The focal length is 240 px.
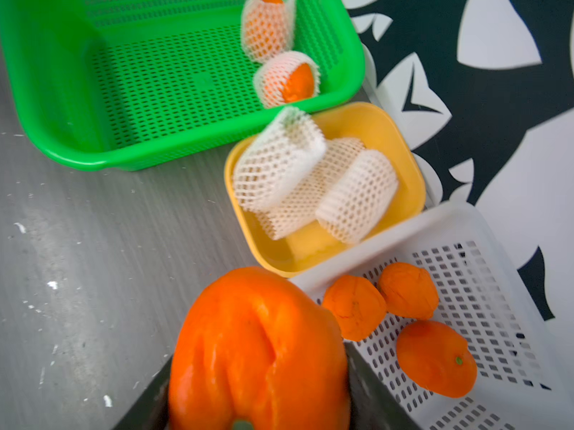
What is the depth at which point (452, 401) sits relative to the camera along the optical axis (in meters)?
0.328

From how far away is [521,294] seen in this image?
282 millimetres

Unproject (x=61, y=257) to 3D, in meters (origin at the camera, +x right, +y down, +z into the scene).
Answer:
(-0.268, 0.047, 0.264)

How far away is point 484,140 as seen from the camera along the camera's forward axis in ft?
1.147

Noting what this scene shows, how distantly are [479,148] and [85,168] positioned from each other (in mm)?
476

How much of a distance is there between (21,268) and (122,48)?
0.992ft

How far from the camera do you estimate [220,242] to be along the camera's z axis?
1.027 feet

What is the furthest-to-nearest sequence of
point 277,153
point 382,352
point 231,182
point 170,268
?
point 382,352 → point 170,268 → point 231,182 → point 277,153

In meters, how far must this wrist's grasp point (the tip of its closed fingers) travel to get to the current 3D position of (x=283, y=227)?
0.207

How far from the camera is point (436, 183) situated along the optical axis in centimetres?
42.4

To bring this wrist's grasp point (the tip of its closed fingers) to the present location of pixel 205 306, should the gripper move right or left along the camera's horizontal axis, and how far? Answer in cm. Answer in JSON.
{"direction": "left", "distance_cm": 1.9}

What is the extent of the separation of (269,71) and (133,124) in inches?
7.73

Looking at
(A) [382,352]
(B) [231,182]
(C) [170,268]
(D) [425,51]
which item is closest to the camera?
(B) [231,182]

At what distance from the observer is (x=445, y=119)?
14.99 inches

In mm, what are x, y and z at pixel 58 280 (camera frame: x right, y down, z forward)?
(-266, 71, 258)

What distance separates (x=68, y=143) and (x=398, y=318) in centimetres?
44.1

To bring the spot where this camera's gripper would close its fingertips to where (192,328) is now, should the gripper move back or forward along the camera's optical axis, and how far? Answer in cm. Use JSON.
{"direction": "back", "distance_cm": 2.4}

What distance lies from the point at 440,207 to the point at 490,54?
19.1 centimetres

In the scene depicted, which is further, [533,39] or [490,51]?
[490,51]

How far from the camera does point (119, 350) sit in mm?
258

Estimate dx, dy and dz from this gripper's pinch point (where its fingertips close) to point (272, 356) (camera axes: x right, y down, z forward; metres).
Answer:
(0.003, -0.014, -0.028)

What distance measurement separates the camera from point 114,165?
21.4 cm

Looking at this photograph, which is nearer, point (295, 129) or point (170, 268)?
point (295, 129)

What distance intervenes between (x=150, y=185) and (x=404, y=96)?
1.369 ft

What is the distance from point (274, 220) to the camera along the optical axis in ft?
0.962

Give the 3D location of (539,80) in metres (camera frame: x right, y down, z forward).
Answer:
(0.272, -0.136, 0.288)
